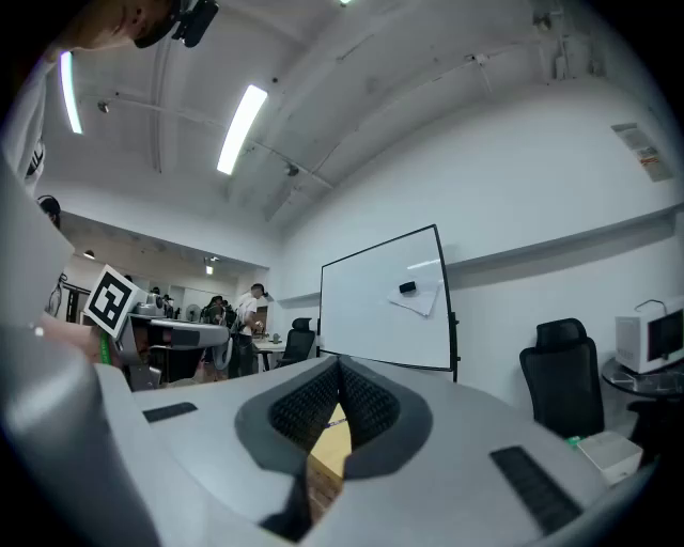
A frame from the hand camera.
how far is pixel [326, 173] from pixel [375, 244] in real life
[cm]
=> around 138.0 cm
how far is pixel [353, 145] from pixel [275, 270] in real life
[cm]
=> around 251.1 cm
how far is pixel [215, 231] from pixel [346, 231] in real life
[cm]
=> around 236.5 cm
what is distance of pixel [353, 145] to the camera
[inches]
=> around 63.5 in
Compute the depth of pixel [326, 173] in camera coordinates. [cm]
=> around 202.5 cm
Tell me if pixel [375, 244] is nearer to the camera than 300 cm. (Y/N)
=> Y
